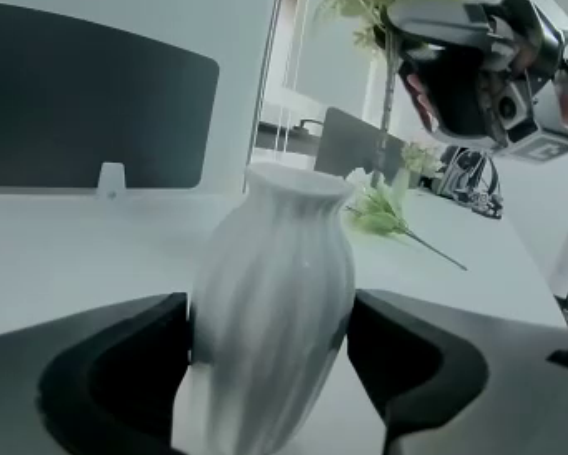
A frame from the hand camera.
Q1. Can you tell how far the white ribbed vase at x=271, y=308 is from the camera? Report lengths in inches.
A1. 2.7 in

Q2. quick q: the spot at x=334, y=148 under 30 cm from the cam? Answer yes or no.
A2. no

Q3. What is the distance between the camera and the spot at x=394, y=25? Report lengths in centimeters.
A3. 13.1 cm

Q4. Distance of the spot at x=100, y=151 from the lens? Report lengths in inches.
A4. 11.7 in

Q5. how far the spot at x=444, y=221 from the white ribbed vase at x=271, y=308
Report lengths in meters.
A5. 0.794 m

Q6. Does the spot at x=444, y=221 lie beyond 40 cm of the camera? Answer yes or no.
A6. yes

